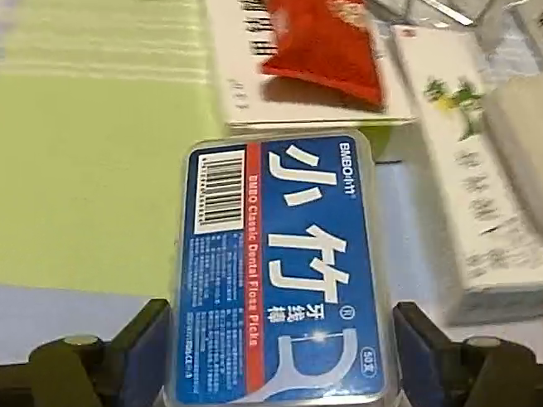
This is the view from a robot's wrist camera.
Q1. Suppose two grippers wait at opposite side edges of the image. Which one, left or right, has the longer reach to the white carton @ <501, 270>?
A1. left

Q2. Should a planner that only sees the left half of the picture be able to grasp the white carton @ <501, 270>?
A2. no

